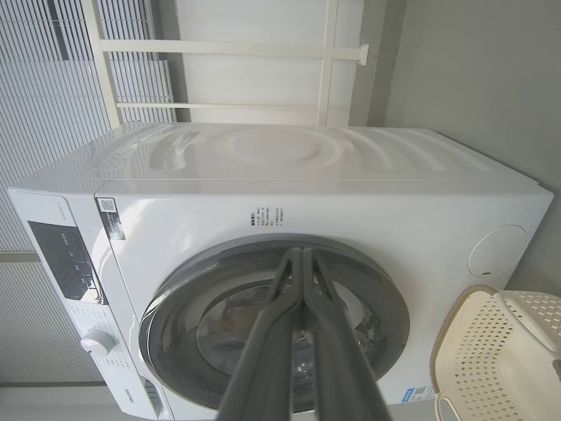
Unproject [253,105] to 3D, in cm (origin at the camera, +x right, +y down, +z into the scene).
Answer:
(-10.4, -40.3, 109.8)

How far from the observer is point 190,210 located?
1.248 feet

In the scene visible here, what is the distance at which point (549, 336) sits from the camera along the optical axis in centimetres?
32.0

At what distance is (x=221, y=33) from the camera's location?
0.983 m

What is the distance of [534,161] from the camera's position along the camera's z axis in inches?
17.69

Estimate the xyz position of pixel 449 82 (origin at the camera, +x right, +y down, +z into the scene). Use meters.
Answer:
(0.421, -0.320, 0.685)

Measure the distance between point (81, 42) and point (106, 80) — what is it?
230 millimetres

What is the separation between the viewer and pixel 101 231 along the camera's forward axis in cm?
39.5

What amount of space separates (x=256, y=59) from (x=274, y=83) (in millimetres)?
100

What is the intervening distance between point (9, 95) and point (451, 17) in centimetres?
157.6

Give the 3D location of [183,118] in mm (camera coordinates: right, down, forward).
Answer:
(-378, -356, 1114)

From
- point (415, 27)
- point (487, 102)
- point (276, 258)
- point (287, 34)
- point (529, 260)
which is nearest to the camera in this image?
point (276, 258)

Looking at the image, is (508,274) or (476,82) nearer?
(508,274)

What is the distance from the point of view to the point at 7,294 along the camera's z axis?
1662 millimetres

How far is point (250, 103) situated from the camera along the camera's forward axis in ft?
3.556

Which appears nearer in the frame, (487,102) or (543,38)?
(543,38)

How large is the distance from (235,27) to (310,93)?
0.341 metres

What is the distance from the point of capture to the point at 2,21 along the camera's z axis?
39.44 inches

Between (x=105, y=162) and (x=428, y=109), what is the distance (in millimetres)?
772

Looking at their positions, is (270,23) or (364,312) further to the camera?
(270,23)

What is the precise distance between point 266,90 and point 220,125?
1.607 feet

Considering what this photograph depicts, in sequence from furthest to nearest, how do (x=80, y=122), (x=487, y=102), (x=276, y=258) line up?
(x=80, y=122) > (x=487, y=102) > (x=276, y=258)

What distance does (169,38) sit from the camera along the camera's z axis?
0.992 metres
